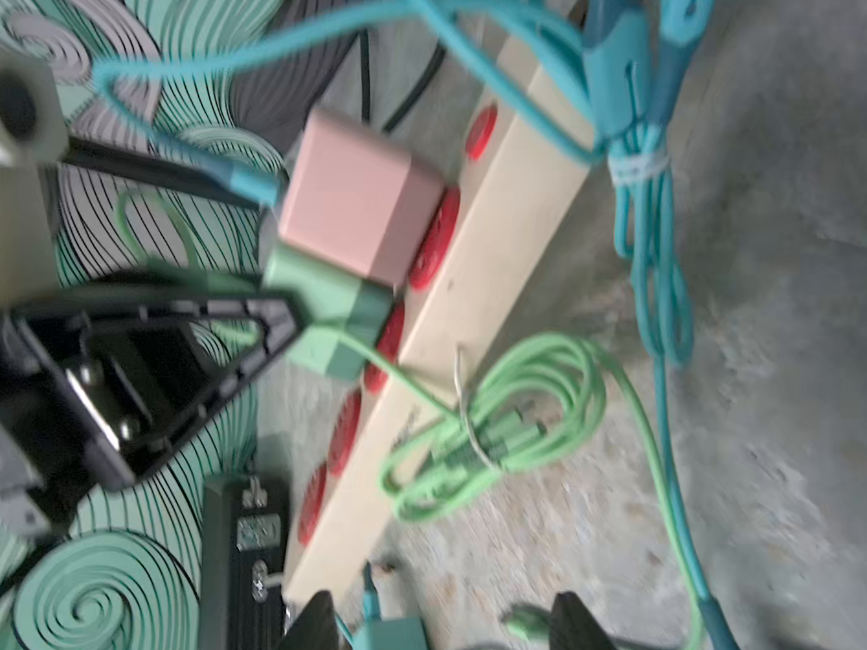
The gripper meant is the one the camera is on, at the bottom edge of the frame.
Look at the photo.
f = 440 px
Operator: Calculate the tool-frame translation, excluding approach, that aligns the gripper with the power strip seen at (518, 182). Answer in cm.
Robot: right by 2.3; up by 7.6
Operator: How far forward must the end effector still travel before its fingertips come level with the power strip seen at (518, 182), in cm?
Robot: 7.8
